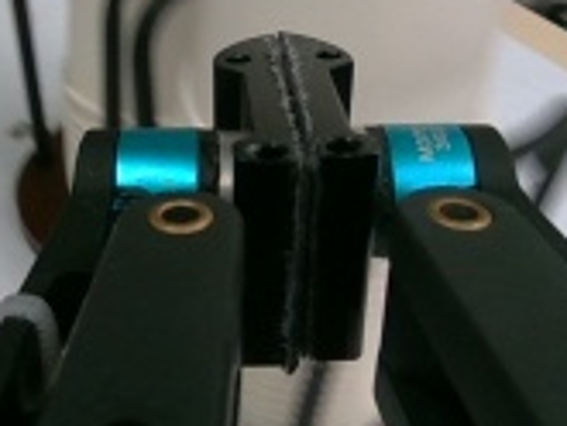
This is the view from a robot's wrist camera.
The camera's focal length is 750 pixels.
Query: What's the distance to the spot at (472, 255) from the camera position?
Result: approx. 6.9 cm
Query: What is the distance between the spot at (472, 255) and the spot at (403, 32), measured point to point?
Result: approx. 8.2 cm
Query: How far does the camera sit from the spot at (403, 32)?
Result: approx. 14.2 cm
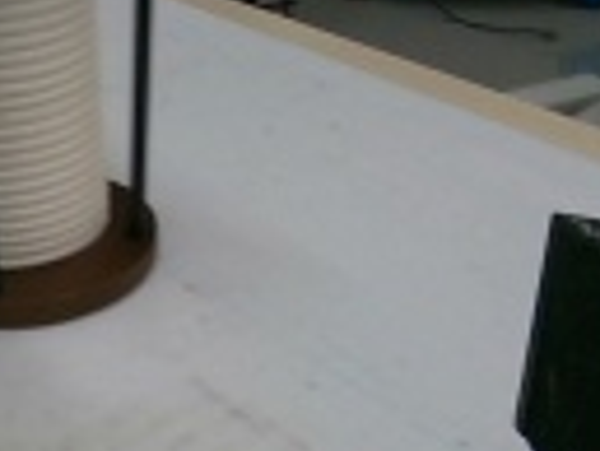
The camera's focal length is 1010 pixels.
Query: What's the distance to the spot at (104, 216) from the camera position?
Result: approx. 38.2 cm
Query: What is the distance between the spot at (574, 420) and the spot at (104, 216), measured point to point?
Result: approx. 29.3 cm
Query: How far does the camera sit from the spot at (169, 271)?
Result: approx. 38.5 cm
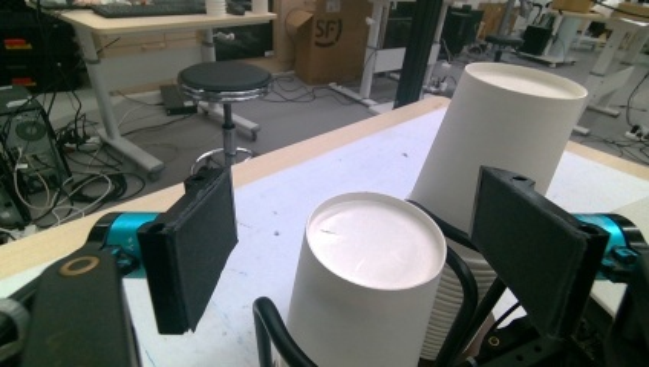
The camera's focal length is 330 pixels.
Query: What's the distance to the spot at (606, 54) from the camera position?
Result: approx. 218.5 cm
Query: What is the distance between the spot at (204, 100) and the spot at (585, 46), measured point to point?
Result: approx. 595.0 cm
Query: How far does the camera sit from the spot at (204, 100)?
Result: approx. 104.5 cm
